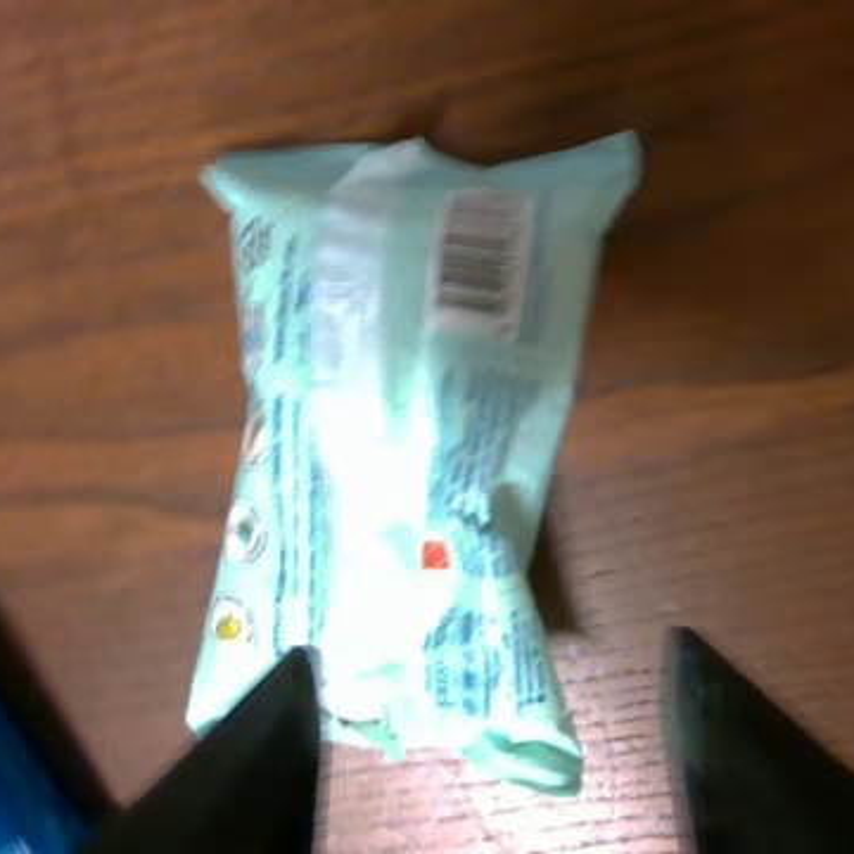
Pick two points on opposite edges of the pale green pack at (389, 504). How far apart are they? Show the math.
Physical size ~ 12.1 cm
Edges: (367, 746), (424, 144)
Size in pixels = sqrt((424 - 367)**2 + (746 - 144)**2) = 605 px
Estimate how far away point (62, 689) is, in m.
0.19
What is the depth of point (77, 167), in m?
0.17
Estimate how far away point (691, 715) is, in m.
0.08
